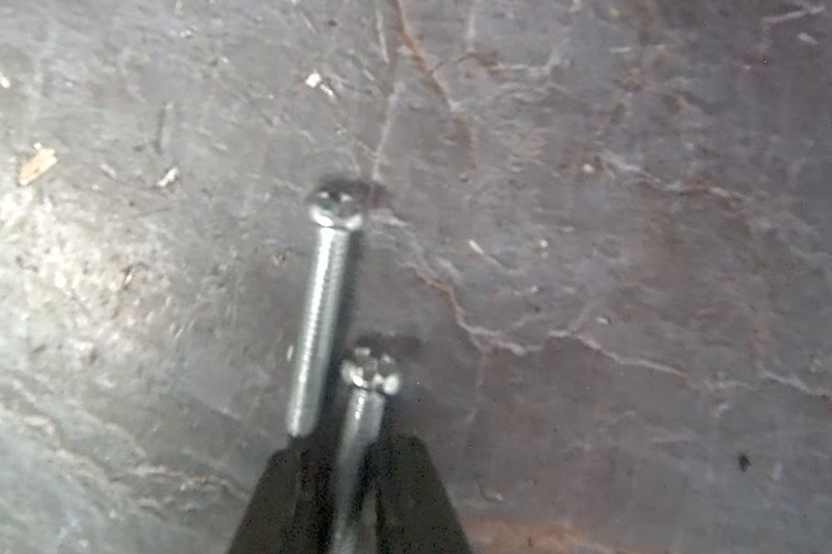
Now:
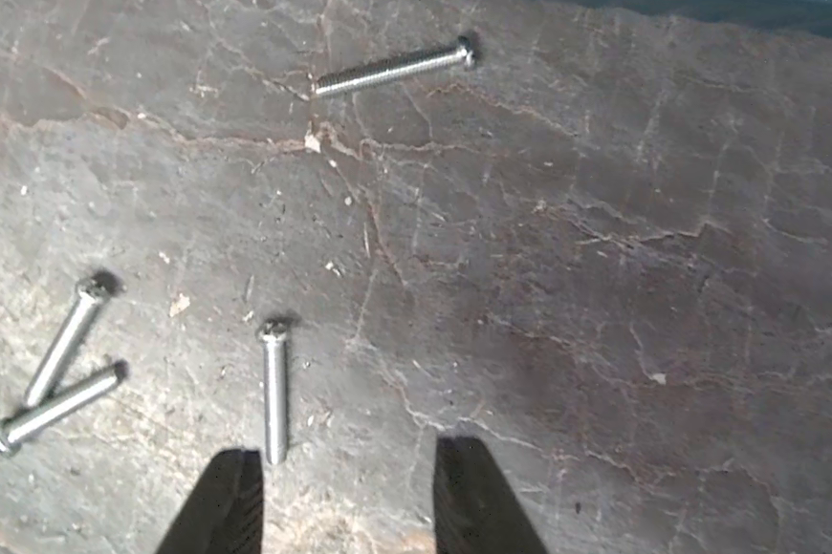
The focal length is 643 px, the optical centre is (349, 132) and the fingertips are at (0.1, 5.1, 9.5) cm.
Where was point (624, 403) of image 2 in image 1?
[830, 293]
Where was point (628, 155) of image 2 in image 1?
out of view
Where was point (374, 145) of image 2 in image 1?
out of view
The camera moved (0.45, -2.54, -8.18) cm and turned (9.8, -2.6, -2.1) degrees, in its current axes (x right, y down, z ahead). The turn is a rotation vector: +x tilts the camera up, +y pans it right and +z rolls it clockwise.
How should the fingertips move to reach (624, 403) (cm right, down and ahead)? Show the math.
Match in image 1: (830, 293)
Lens distortion: small
Corrected for the turn = (830, 293) rotated by (-9.8, 2.6, 2.1) degrees = (902, 446)
Disparity in x = 902 − 624 = 278 px
Pixels from centre = 902 − 349 = 553 px
Depth = (focal length × move right − pixels from centre × move ahead) / disparity = (643 × 0.45 − 553 × (-8.18)) / 278 = (289.35 − (-4523.54)) / 278 = 4812.89 / 278 = 17.3 cm
Right of the camera ≈ 7.4 cm
Down from the camera ≈ 6.8 cm
Offset = (right, down, depth) − fingertips = (7.4, 6.8, 17.3) − (0.1, 5.1, 9.5) = (7.3, 1.7, 7.8) cm
Would closing now pinch that exact spot? no
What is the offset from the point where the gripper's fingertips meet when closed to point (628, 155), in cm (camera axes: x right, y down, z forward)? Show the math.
Match in image 1: out of view, so can't triangulate
Depth ≈ 17.8 cm
Right of the camera = (x − centre x) × depth / focal length = (628 − 349) × 17.8 / 643 = 7.7 cm
Down from the camera = (y − centre y) × depth / focal length = (155 − 132) × 17.8 / 643 = 0.6 cm
Offset = (right, down, depth) − fingertips = (7.7, 0.6, 17.8) − (0.1, 5.1, 9.5) = (7.6, -4.5, 8.3) cm
Would closing now pinch that exact spot? no
